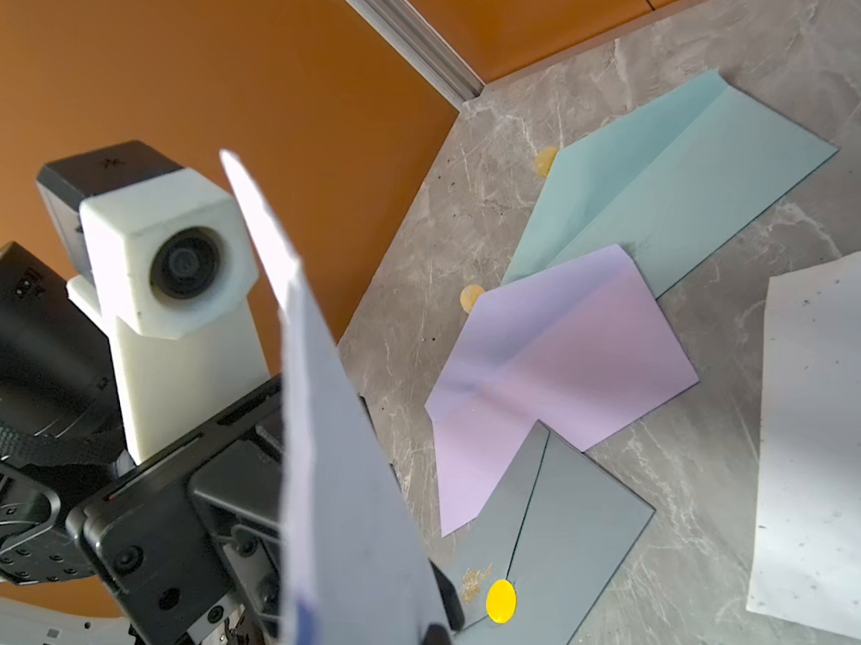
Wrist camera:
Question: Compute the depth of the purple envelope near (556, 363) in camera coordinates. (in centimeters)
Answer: 39 cm

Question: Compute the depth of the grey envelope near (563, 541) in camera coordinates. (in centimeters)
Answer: 32 cm

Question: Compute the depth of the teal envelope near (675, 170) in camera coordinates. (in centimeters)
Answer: 38 cm

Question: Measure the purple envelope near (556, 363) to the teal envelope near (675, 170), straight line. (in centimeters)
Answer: 16 cm

